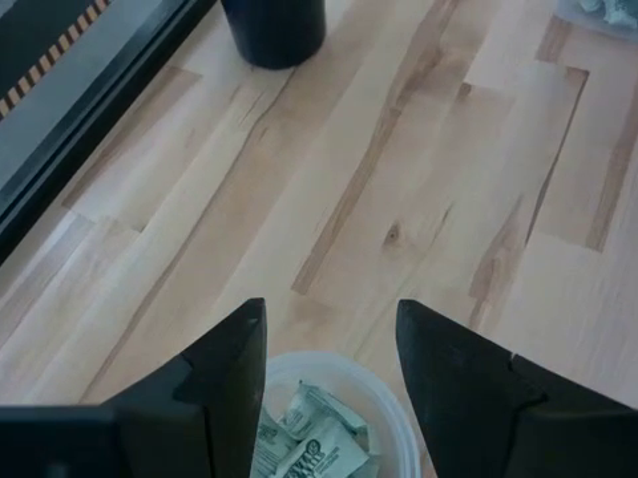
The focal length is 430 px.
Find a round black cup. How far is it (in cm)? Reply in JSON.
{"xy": [277, 25], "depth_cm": 35.6}
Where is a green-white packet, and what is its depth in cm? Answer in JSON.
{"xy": [326, 457], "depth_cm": 22.3}
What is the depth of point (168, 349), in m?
0.30
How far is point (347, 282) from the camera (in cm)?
29.8
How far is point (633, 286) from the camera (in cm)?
26.6
